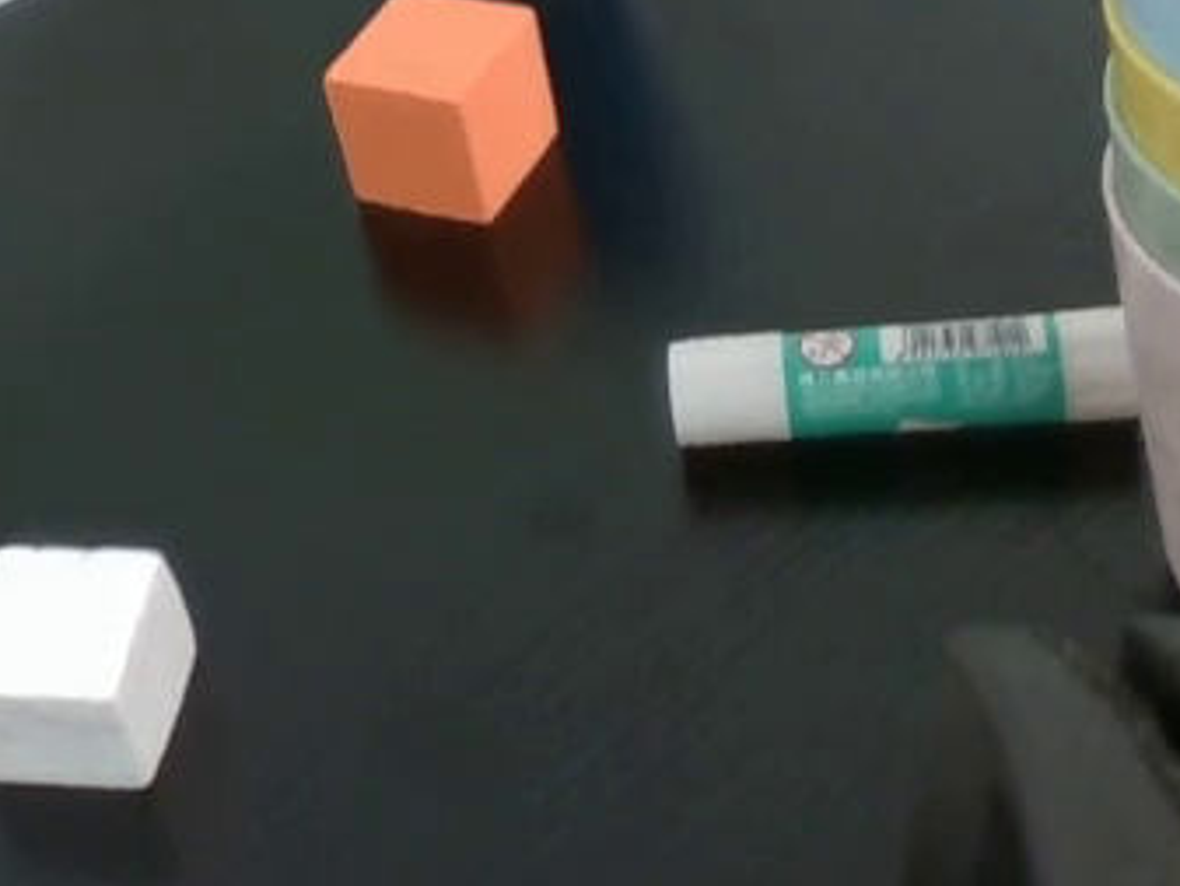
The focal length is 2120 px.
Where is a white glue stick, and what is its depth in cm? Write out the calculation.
Position in the image: (901, 379)
Edge pixels: (896, 325), (904, 433)
Size in pixels = sqrt((904 - 896)**2 + (433 - 325)**2) = 108 px
Actual size ~ 2.0 cm
Distance from the camera = focal length * actual size / size in pixels = 2120 * 2.0 / 108 = 39.3 cm
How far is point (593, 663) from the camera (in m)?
0.388
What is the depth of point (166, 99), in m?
0.578
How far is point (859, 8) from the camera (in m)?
0.528
